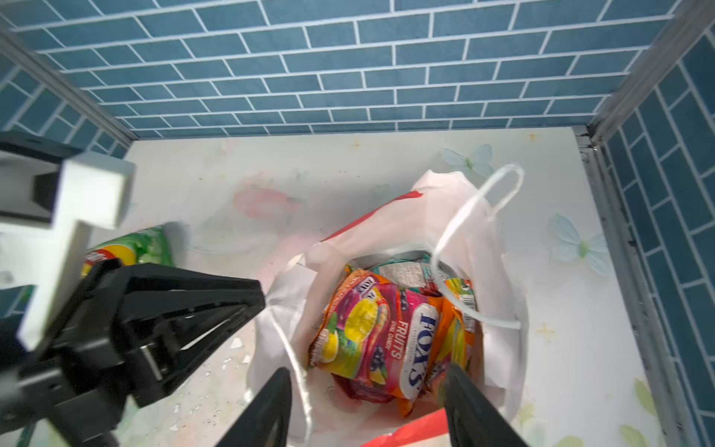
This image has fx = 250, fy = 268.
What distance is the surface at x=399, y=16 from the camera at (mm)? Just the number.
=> 413
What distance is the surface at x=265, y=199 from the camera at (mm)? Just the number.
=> 552
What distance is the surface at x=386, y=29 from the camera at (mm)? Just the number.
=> 430
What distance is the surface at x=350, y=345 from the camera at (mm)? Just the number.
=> 281
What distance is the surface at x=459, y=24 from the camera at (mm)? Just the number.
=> 414
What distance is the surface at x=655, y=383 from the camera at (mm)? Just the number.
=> 366
